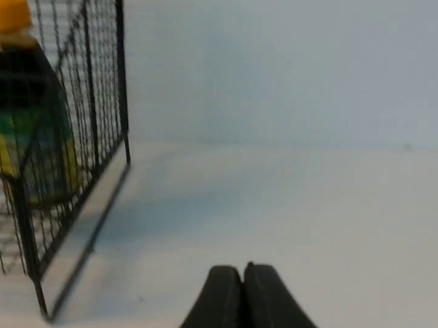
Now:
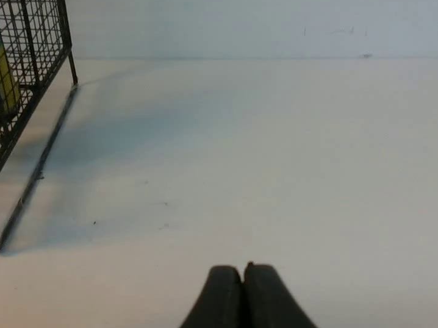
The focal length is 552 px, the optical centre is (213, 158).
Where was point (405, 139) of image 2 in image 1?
[436, 234]
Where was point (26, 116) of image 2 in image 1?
[85, 196]
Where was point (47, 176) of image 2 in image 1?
[98, 250]
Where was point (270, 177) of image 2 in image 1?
[303, 265]
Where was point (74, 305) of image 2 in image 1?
out of view
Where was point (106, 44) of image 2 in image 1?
[157, 124]
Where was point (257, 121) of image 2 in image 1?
[293, 207]
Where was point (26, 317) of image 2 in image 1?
out of view
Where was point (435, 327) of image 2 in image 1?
out of view
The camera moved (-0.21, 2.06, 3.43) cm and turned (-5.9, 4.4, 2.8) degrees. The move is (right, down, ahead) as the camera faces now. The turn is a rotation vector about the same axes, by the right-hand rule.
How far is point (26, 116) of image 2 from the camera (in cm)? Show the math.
Same point in image 1: (85, 196)
Lens distortion: small
Without the rotation = (85, 196) rotated by (5.9, -4.4, -2.8) degrees = (40, 147)
Disparity in y = 147 − 116 = 31 px
Pixels from centre = 147 − 158 = -11 px
Depth = (focal length × move down − pixels from centre × move ahead) ÷ disparity = (552 × 2.06 − (-11) × 3.43) ÷ 31 = (1137.12 − (-37.73)) ÷ 31 = 1174.85 ÷ 31 = 37.9 cm
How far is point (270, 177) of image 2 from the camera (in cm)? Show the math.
Same point in image 1: (303, 265)
Lens distortion: small
Without the rotation = (303, 265) rotated by (5.9, -4.4, -2.8) degrees = (263, 203)
Disparity in y = 203 − 177 = 26 px
Pixels from centre = 203 − 158 = 45 px
Depth = (focal length × move down − pixels from centre × move ahead) ÷ disparity = (552 × 2.06 − 45 × 3.43) ÷ 26 = (1137.12 − 154.35) ÷ 26 = 982.77 ÷ 26 = 37.8 cm
